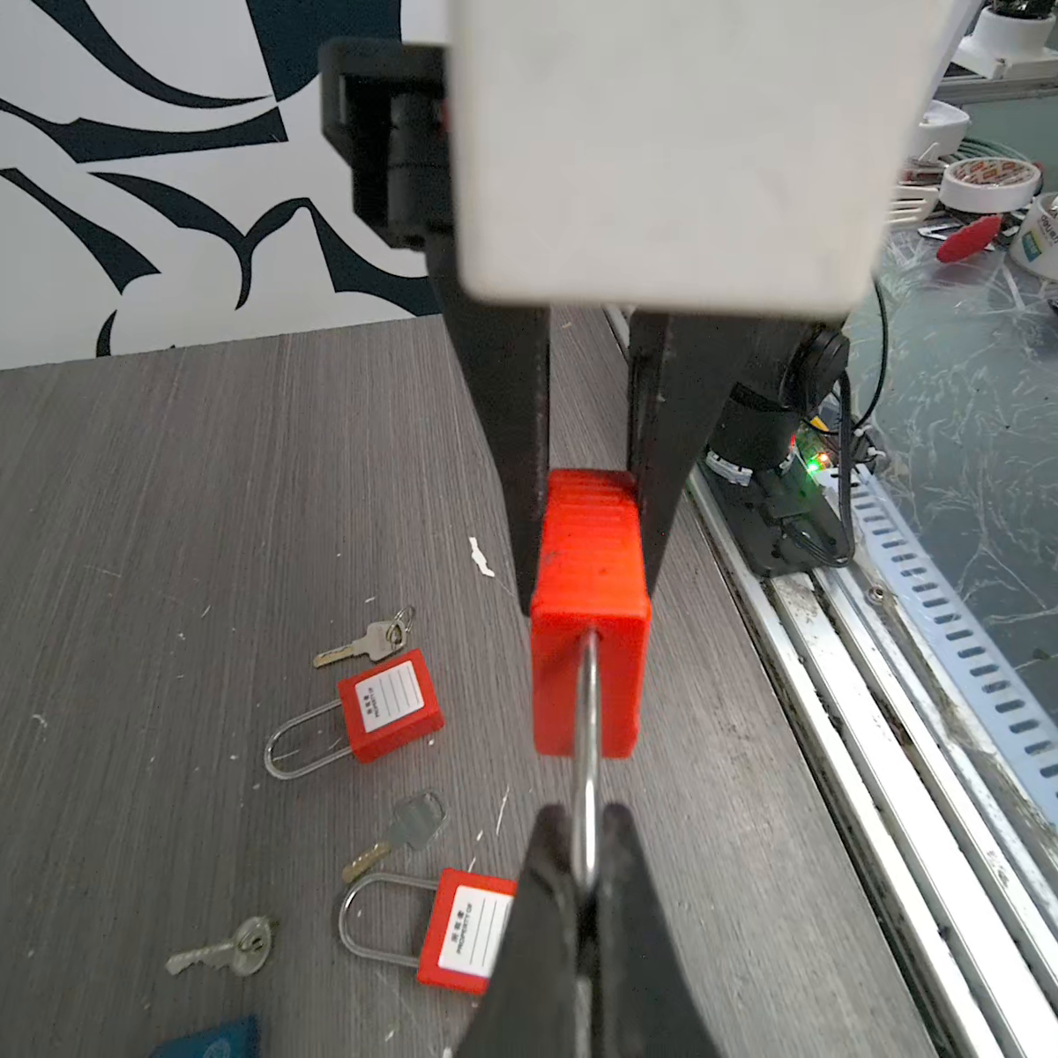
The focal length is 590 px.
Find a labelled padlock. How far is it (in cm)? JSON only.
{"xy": [391, 707], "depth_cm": 30.5}
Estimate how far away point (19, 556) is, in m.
0.39
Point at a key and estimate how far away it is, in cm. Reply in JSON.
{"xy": [420, 813], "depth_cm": 29.1}
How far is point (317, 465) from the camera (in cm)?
44.4
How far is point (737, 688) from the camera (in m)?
0.34
